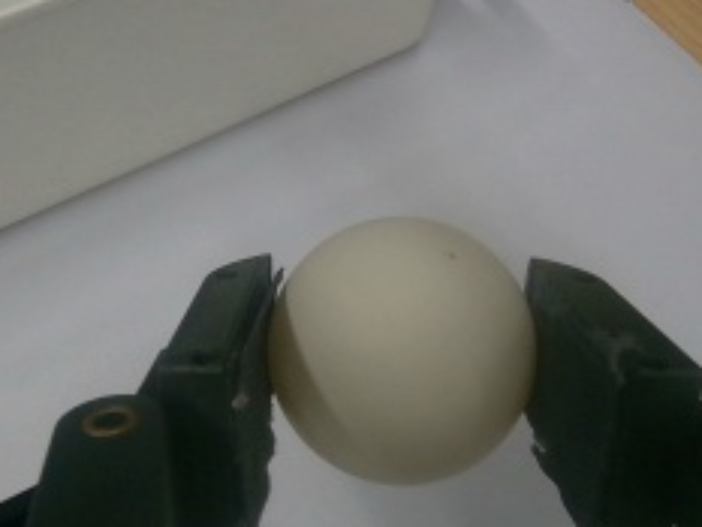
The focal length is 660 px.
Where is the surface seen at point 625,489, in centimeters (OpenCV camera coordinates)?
(3.1, 2.6, 7.5)

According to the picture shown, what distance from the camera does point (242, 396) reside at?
3.12 inches

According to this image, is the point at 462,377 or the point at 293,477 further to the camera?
the point at 293,477

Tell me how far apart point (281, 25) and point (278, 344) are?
17.7 centimetres

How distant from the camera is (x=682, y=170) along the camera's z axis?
0.282 meters

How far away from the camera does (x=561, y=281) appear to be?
9.4 centimetres

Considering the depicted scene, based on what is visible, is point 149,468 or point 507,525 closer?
point 149,468

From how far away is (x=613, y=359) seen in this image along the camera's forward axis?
0.242 feet

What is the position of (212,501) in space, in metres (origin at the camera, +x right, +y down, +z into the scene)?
(-0.016, 0.028, 0.075)

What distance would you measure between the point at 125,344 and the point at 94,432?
177 millimetres

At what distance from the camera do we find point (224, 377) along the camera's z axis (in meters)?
0.074

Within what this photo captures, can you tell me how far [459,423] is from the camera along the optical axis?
3.28 inches

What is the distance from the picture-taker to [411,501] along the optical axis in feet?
0.702

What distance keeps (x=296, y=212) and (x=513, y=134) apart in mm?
101

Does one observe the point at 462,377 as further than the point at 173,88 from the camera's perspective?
No

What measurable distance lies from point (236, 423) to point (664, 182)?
0.255 m

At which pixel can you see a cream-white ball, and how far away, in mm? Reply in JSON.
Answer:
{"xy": [399, 350], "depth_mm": 81}

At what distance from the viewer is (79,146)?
0.233 metres
